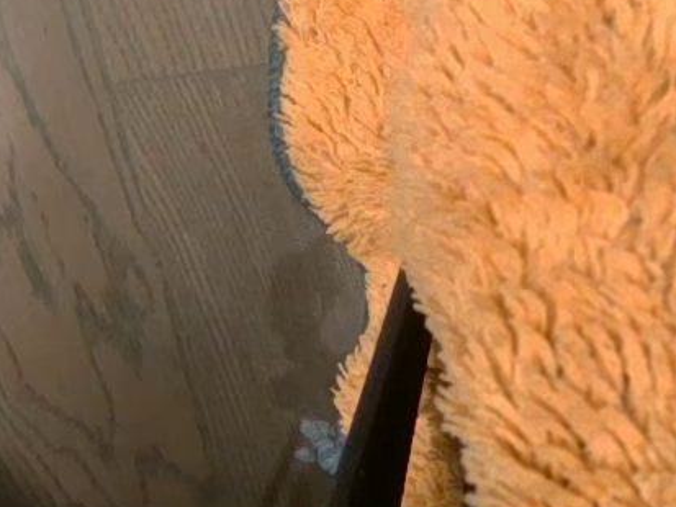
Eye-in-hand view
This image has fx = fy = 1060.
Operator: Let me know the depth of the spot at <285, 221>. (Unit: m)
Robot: about 0.501 m
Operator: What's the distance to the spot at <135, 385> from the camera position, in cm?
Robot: about 54.7 cm
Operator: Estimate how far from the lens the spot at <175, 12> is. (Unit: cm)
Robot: about 46.7 cm
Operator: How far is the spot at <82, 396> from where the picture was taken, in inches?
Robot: about 21.8 in
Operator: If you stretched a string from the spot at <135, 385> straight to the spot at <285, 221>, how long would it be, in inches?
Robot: about 4.8 in
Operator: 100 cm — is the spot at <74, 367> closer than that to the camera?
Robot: yes
